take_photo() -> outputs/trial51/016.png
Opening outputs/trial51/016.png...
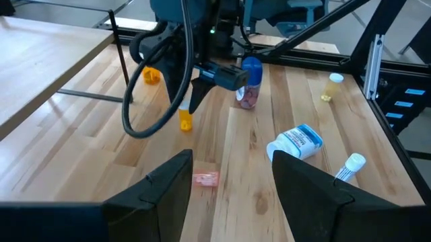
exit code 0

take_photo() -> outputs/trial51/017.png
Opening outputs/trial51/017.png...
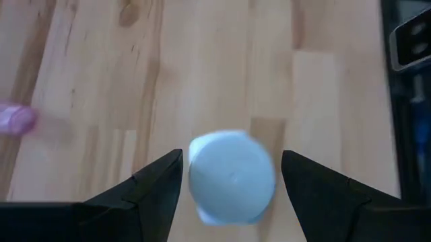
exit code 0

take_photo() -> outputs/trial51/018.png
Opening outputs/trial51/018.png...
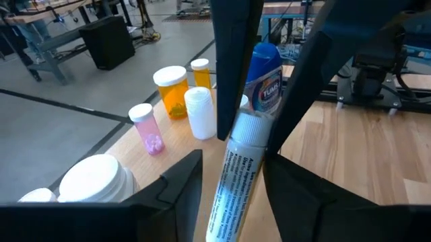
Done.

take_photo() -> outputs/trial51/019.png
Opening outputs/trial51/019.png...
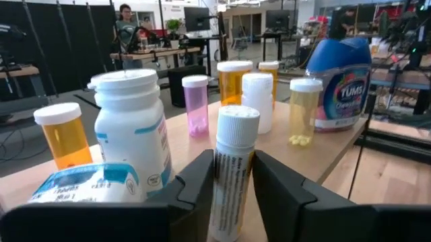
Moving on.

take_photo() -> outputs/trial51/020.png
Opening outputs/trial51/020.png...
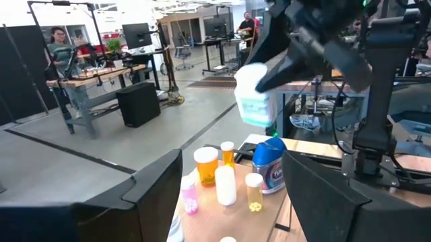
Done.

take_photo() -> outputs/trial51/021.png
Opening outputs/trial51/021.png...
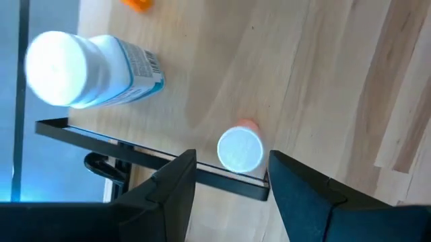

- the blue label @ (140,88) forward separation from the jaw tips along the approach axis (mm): 54
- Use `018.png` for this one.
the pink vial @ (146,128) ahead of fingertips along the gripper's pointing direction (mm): 135
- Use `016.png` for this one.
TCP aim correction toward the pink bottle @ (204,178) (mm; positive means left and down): 29, 141
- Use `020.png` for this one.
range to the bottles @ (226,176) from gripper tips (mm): 254
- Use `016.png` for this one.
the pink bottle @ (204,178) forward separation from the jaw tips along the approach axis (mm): 191
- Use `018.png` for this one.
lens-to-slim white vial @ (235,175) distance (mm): 101
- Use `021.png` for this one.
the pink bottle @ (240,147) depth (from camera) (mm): 140
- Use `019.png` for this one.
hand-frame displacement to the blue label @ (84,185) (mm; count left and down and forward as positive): 73, 8, -10
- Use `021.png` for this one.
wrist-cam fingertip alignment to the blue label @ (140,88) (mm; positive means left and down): 64, -26
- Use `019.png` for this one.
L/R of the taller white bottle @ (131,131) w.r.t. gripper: left
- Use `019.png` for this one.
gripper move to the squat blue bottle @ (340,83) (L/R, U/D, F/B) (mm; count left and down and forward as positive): -108, -20, 112
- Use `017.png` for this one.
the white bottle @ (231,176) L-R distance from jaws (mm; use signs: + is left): 4
